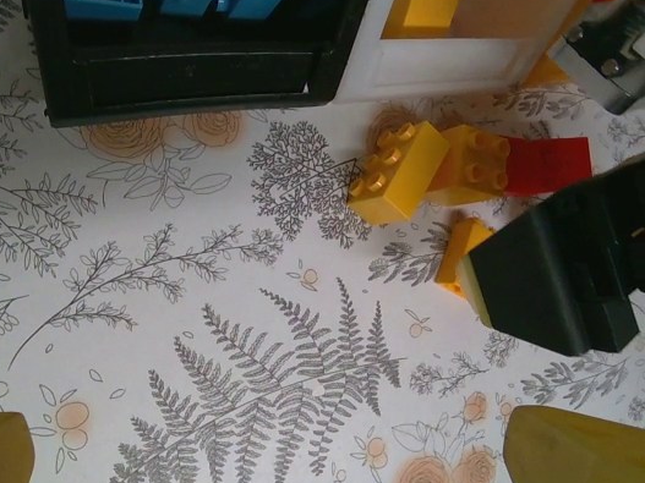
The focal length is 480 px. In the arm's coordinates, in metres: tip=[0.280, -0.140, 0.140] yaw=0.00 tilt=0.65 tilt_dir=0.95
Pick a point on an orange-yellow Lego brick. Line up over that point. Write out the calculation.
Orange-yellow Lego brick: pixel (386, 195)
Where the gripper would land: (149, 353)
Gap right in the image ≈ 0.103 m
Gap up in the image ≈ 0.071 m
Image right, in the arm's axes = (cos(yaw), sin(yaw)) = (cos(0.00), sin(0.00)) = (1.000, 0.000)
Image up, in the arm's axes = (-sin(yaw), cos(yaw)) = (0.000, 1.000)
Move = gap right × image right + gap up × image up = 0.103 × (1.000, 0.000) + 0.071 × (0.000, 1.000) = (0.103, 0.071) m
Target = tip + move = (0.280, -0.140) + (0.103, 0.071) = (0.383, -0.069) m
Length of the move = √(0.103² + 0.071²) = 0.125 m
Already lined up (within 0.02 m)? 0.125 ≥ 0.02, so no
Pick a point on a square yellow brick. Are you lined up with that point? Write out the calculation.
Square yellow brick: pixel (468, 234)
Where the gripper would land: (149, 353)
Gap right in the image ≈ 0.173 m
Gap up in the image ≈ 0.057 m
Image right, in the arm's axes = (cos(yaw), sin(yaw)) = (cos(0.00), sin(0.00)) = (1.000, 0.000)
Image up, in the arm's axes = (-sin(yaw), cos(yaw)) = (0.000, 1.000)
Move = gap right × image right + gap up × image up = 0.173 × (1.000, 0.000) + 0.057 × (0.000, 1.000) = (0.173, 0.057) m
Target = tip + move = (0.280, -0.140) + (0.173, 0.057) = (0.453, -0.083) m
Length of the move = √(0.173² + 0.057²) = 0.182 m
Lined up (within 0.02 m)? 0.182 ≥ 0.02, so no
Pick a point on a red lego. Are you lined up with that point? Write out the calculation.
Red lego: pixel (544, 166)
Where the gripper would land: (149, 353)
Gap right in the image ≈ 0.222 m
Gap up in the image ≈ 0.097 m
Image right, in the arm's axes = (cos(yaw), sin(yaw)) = (cos(0.00), sin(0.00)) = (1.000, 0.000)
Image up, in the arm's axes = (-sin(yaw), cos(yaw)) = (0.000, 1.000)
Move = gap right × image right + gap up × image up = 0.222 × (1.000, 0.000) + 0.097 × (0.000, 1.000) = (0.222, 0.097) m
Target = tip + move = (0.280, -0.140) + (0.222, 0.097) = (0.502, -0.043) m
Length of the move = √(0.222² + 0.097²) = 0.242 m
Lined up (within 0.02 m)? 0.242 ≥ 0.02, so no
